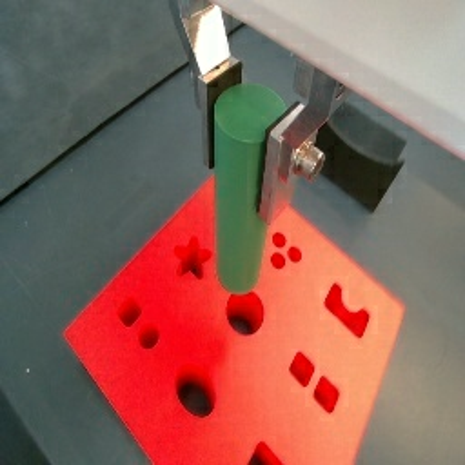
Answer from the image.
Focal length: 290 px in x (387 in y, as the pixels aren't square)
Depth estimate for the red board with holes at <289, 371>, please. 24.5 cm
